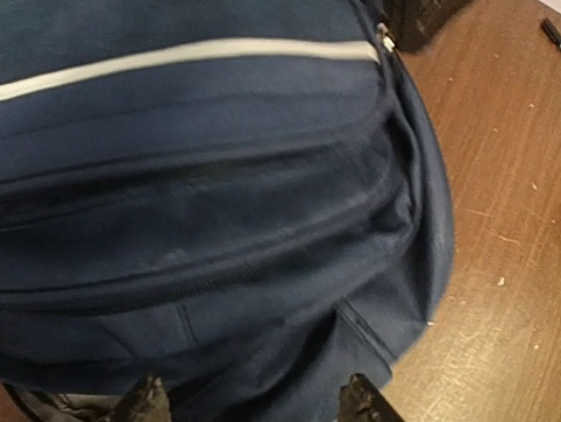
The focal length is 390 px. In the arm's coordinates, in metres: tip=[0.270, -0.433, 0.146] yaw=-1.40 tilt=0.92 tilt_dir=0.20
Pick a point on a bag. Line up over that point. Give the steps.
Bag: at (168, 168)
Spot straight below the gripper: (258, 391)
Gap right in the image ~ -0.031 m
Gap up in the image ~ 0.073 m
Image right, in the arm's axes = (cos(yaw), sin(yaw)) = (cos(-1.40), sin(-1.40)) = (0.170, -0.985)
Image up, in the arm's axes = (-sin(yaw), cos(yaw)) = (0.985, 0.170)
Move = gap right * image right + gap up * image up = -0.031 * (0.170, -0.985) + 0.073 * (0.985, 0.170) = (0.067, 0.043) m
New position = tip + move = (0.270, -0.433) + (0.067, 0.043) = (0.337, -0.390) m
Distance to move = sqrt(0.067**2 + 0.043**2) = 0.080 m
Lined up already (within 0.02 m)? 0.080 >= 0.02, so no
